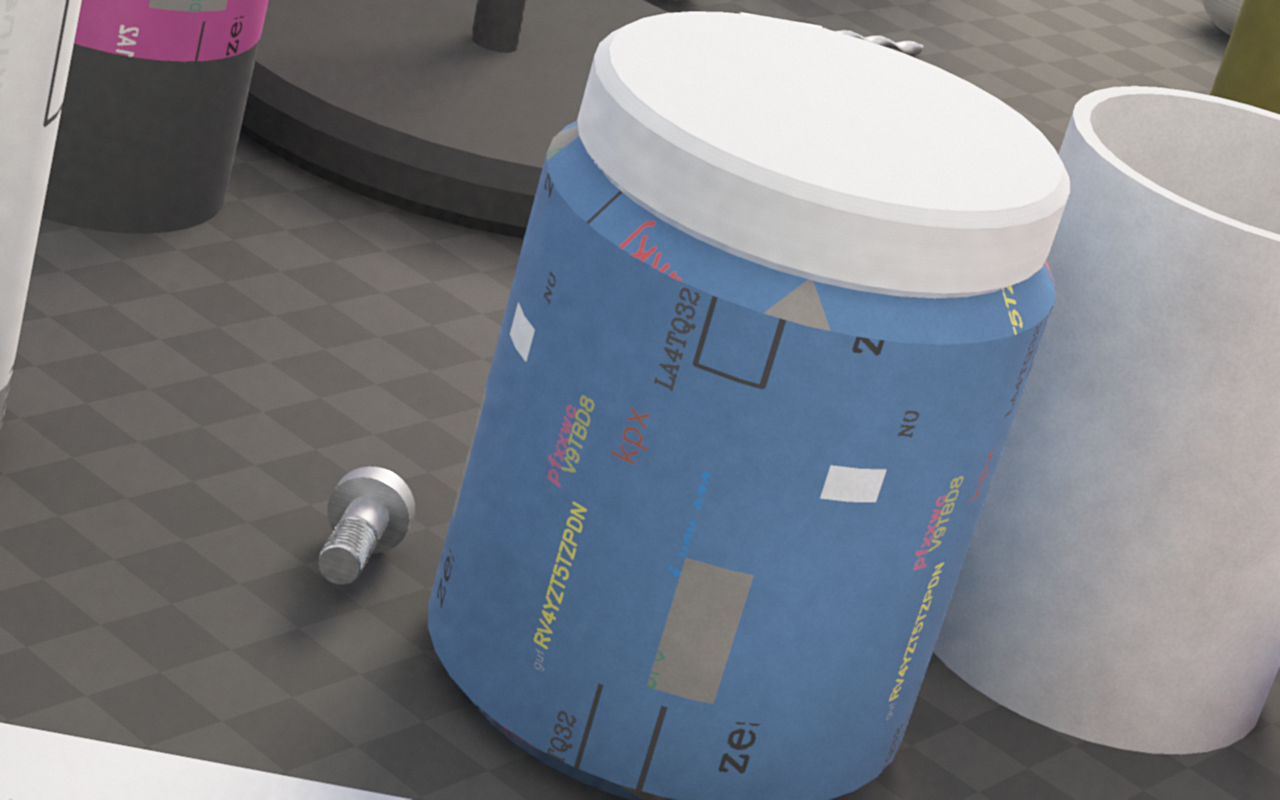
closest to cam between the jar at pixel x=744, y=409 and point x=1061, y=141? The jar at pixel x=744, y=409
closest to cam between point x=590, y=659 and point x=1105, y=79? Point x=590, y=659
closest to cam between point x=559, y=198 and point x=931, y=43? Point x=559, y=198
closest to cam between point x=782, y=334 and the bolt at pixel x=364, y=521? Point x=782, y=334
